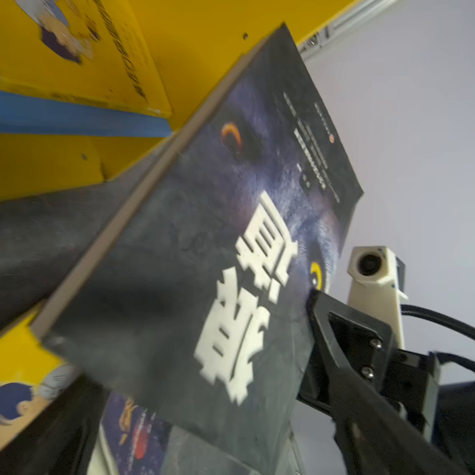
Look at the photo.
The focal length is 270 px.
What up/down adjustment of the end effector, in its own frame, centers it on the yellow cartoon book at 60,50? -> 115 millimetres up
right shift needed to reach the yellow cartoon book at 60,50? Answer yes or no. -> no
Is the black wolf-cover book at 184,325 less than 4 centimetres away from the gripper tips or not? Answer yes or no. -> yes
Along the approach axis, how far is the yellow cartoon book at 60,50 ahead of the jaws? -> roughly 191 millimetres
